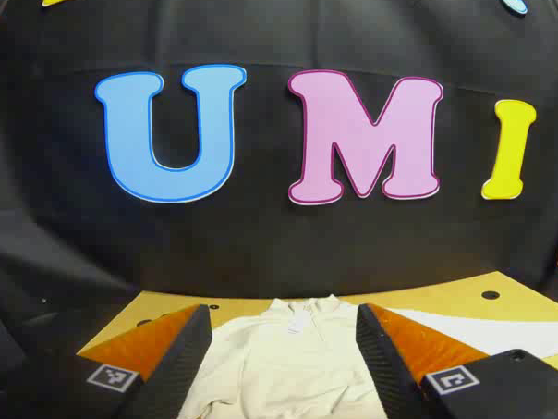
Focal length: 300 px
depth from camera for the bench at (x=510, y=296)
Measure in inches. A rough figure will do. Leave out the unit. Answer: 23
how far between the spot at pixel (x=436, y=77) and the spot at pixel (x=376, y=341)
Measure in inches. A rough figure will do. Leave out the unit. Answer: 26
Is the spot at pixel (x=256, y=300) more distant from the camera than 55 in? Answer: No
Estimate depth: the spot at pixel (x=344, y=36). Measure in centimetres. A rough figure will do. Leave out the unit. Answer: 52
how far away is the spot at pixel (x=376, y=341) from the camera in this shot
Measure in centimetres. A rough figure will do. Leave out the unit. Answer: 12
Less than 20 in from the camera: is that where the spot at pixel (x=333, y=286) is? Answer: No
